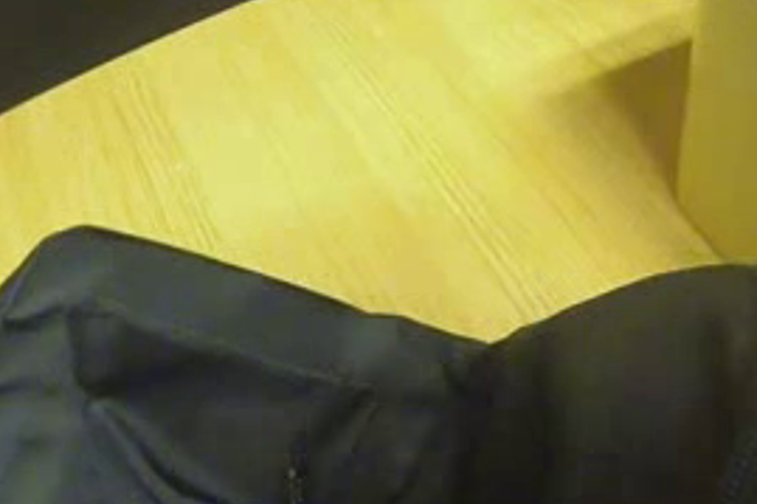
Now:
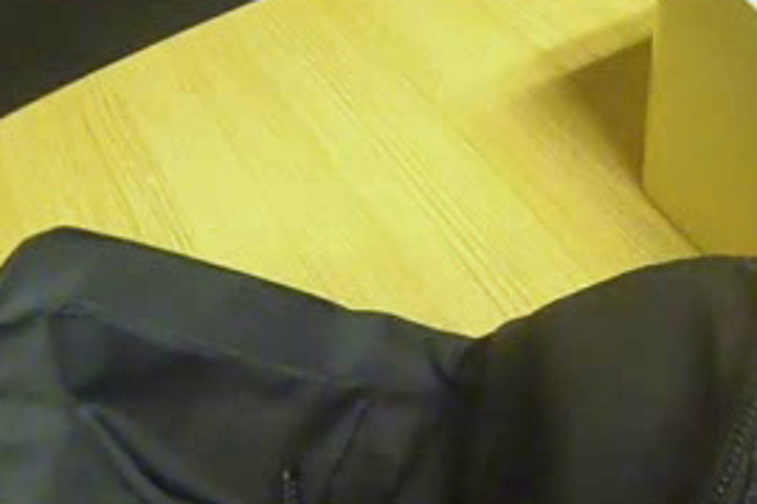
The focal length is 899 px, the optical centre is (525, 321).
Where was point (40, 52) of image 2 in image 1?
[71, 36]
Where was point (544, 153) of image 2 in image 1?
[574, 153]
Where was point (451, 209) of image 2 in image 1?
[477, 208]
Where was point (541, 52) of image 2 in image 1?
[580, 48]
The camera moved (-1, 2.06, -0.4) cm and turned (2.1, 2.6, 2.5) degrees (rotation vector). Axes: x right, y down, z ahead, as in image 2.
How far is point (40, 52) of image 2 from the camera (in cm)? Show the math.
Match in image 1: (71, 36)
Lens distortion: too large to triangulate
Depth by eye ≈ 49.6 cm
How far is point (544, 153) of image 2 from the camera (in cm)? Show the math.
Match in image 1: (574, 153)
Lens distortion: too large to triangulate
Depth by eye ≈ 49.8 cm
